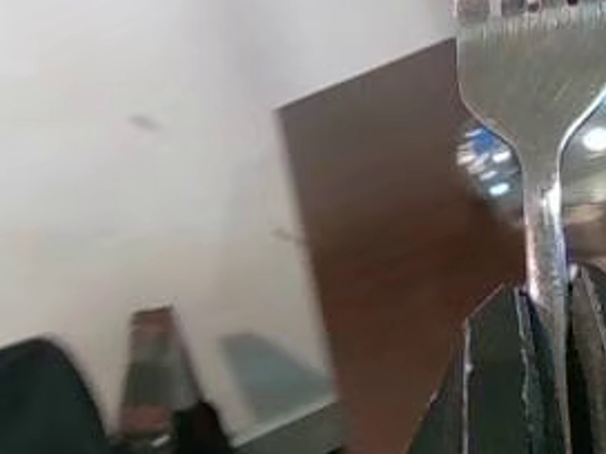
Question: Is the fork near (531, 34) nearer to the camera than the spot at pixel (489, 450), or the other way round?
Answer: I'd say the spot at pixel (489, 450).

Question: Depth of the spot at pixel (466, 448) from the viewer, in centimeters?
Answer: Roughly 7.8 cm.

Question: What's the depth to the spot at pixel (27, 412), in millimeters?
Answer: Depth: 881 mm.

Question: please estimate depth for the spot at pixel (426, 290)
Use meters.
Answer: Its depth is about 0.416 m.

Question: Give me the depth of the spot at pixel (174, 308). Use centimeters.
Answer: 102.7 cm or so.

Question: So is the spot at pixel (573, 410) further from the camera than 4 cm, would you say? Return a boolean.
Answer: true

